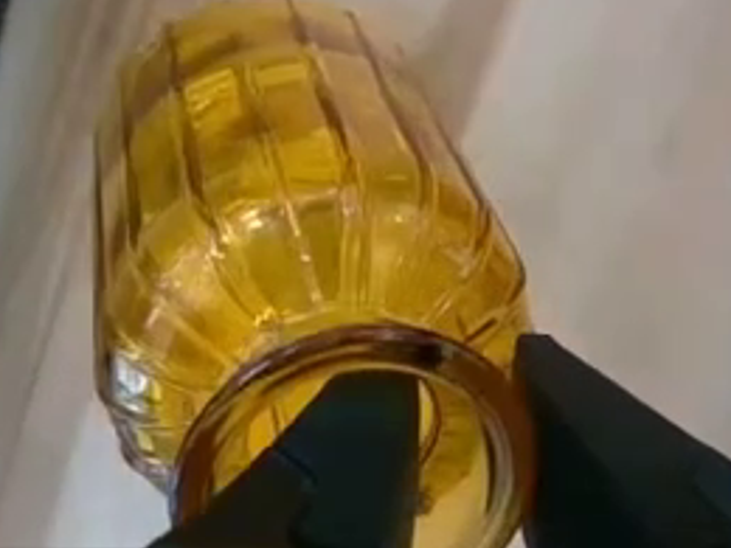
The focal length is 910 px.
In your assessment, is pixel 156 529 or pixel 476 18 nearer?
pixel 476 18

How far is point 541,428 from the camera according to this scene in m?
0.09

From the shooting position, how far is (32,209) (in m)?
0.19

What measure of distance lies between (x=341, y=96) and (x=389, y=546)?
0.232 feet

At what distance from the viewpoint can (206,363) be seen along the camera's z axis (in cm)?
10.0

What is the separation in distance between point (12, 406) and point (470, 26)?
5.10 inches

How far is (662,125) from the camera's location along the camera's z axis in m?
0.20

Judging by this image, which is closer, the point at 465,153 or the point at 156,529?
the point at 465,153

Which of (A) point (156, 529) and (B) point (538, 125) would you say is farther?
(A) point (156, 529)

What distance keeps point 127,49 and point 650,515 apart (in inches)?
5.83

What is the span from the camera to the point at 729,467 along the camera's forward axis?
0.237ft

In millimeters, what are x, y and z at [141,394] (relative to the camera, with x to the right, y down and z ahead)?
(-25, 13, 104)

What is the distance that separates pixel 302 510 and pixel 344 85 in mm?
71

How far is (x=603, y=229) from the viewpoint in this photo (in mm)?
208

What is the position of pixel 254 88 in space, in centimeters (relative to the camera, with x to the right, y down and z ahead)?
(-1.5, -2.5, 12.1)

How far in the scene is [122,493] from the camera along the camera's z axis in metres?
0.22

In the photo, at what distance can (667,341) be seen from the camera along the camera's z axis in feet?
0.72

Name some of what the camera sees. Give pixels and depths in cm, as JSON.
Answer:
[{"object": "yellow vase", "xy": [288, 279], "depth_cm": 9.8}]
